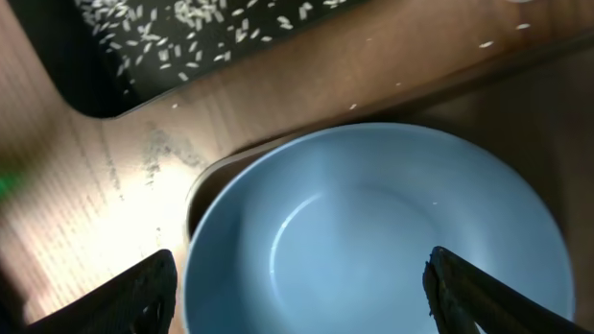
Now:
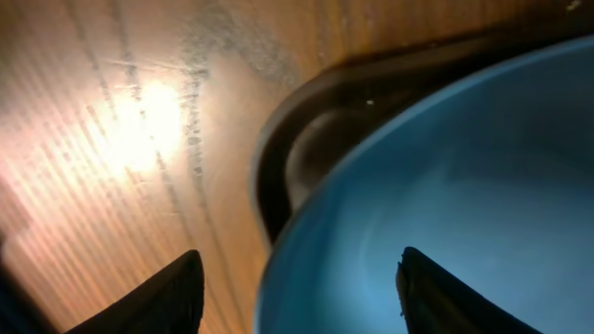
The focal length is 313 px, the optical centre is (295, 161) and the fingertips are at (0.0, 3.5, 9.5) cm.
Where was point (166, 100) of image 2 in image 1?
[134, 186]
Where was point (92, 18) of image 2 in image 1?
[89, 144]
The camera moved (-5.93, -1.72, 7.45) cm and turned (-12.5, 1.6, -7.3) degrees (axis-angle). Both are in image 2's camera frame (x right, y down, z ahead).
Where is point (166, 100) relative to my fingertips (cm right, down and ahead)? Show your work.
Same point in image 1: (134, 186)
Lens distortion: small
Without the rotation = (134, 186) rotated by (12.5, -1.6, 7.3) degrees = (123, 95)
Shift in x = 123 - 166 = -43 px
Pixels from centre = 123 - 295 = -172 px
Depth = (focal length * move right - pixels from centre * move ahead) / shift = (313 * (-5.93) - (-172) * 7.45) / (-43) = (-1856.09 - (-1281.4)) / (-43) = -574.69 / (-43) = 13.4 cm
Right of the camera = (x - centre x) * depth / focal length = (166 - 295) * 13.4 / 313 = -5.5 cm
Down from the camera = (y - centre y) * depth / focal length = (100 - 161) * 13.4 / 313 = -2.6 cm
Offset = (right, down, depth) - fingertips = (-5.5, -2.6, 13.4) - (0.0, 3.5, 9.5) = (-5.5, -6.1, 3.9) cm
Between the fingers? no
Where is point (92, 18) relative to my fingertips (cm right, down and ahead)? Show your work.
Same point in image 1: (89, 144)
Lens distortion: small
Without the rotation = (89, 144) rotated by (12.5, -1.6, 7.3) degrees = (75, 44)
Shift in y = 44 - 18 = 26 px
Pixels from centre = 44 - 161 = -117 px
Depth = (focal length * move down - pixels from centre * move ahead) / shift = (313 * (-1.72) - (-117) * 7.45) / 26 = (-538.36 - (-871.65)) / 26 = 333.29 / 26 = 12.8 cm
Right of the camera = (x - centre x) * depth / focal length = (92 - 295) * 12.8 / 313 = -8.3 cm
Down from the camera = (y - centre y) * depth / focal length = (18 - 161) * 12.8 / 313 = -5.8 cm
Offset = (right, down, depth) - fingertips = (-8.3, -5.8, 12.8) - (0.0, 3.5, 9.5) = (-8.3, -9.3, 3.3) cm
Between the fingers? no
